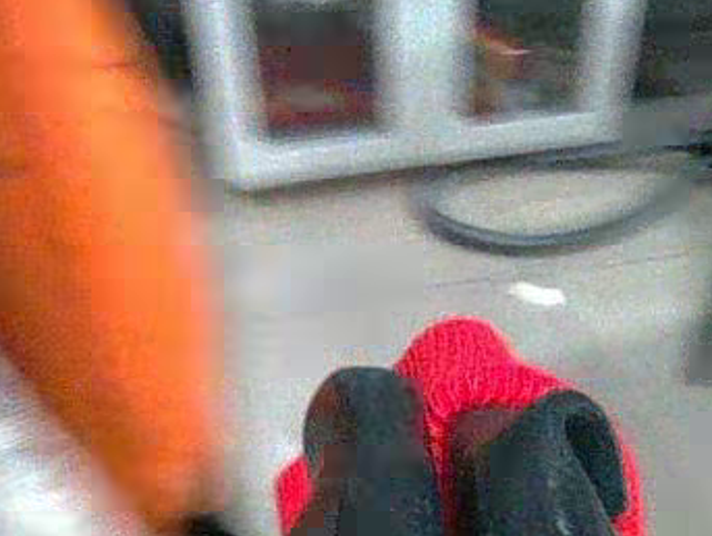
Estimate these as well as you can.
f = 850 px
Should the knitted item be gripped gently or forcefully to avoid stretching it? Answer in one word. Gently
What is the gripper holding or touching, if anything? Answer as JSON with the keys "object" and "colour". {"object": "knitted fabric item", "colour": "red"}
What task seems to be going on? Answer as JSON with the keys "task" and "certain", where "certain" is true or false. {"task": "picking up or moving a red knitted item", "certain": false}
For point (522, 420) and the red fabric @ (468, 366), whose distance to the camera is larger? the red fabric @ (468, 366)
